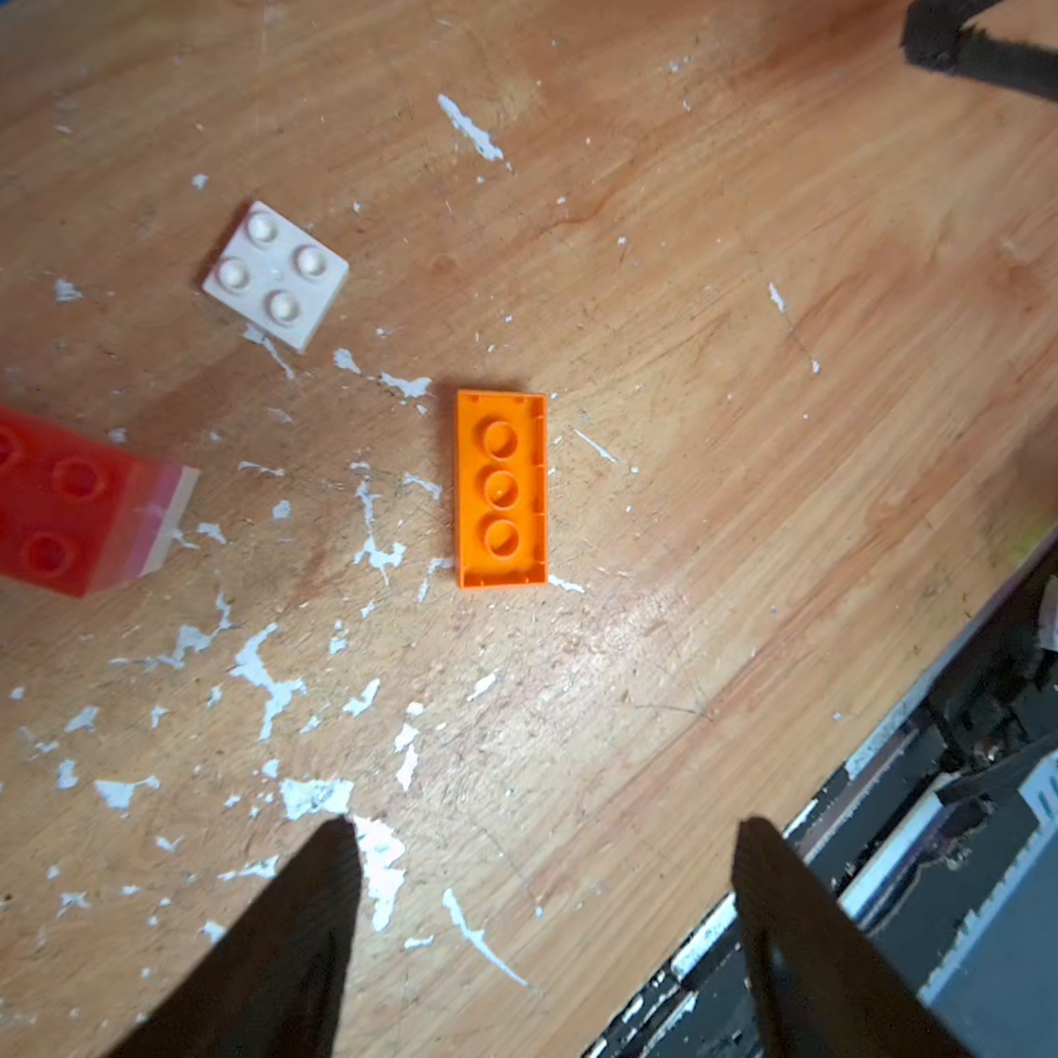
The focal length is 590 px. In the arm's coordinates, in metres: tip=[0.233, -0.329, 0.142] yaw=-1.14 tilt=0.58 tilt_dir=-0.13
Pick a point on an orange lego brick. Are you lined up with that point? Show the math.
Orange lego brick: pixel (500, 420)
Spot straight below the gripper: (429, 670)
Gap right in the picture ≈ 0.022 m
Gap up in the picture ≈ 0.081 m
Picture right, in the arm's axes = (cos(yaw), sin(yaw)) = (cos(-1.14), sin(-1.14)) = (0.418, -0.909)
Picture up, in the arm's axes = (-sin(yaw), cos(yaw)) = (0.909, 0.418)
Move = gap right * picture right + gap up * picture up = 0.022 * (0.418, -0.909) + 0.081 * (0.909, 0.418) = (0.083, 0.014) m
Goal = tip + move = (0.233, -0.329) + (0.083, 0.014) = (0.316, -0.315) m
Length of the move = sqrt(0.083^2 + 0.014^2) = 0.084 m
Lined up (within 0.02 m)? 0.084 >= 0.02, so no
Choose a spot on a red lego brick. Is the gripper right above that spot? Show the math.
Red lego brick: pixel (59, 512)
Spot straight below the gripper: (429, 670)
Gap right in the picture ≈ -0.089 m
Gap up in the picture ≈ 0.052 m
Picture right, in the arm's axes = (cos(yaw), sin(yaw)) = (cos(-1.14), sin(-1.14)) = (0.418, -0.909)
Picture up, in the arm's axes = (-sin(yaw), cos(yaw)) = (0.909, 0.418)
Move = gap right * picture right + gap up * picture up = -0.089 * (0.418, -0.909) + 0.052 * (0.909, 0.418) = (0.010, 0.103) m
Goal = tip + move = (0.233, -0.329) + (0.010, 0.103) = (0.243, -0.226) m
Length of the move = sqrt(0.010^2 + 0.103^2) = 0.103 m
Lined up (within 0.02 m)? 0.103 >= 0.02, so no
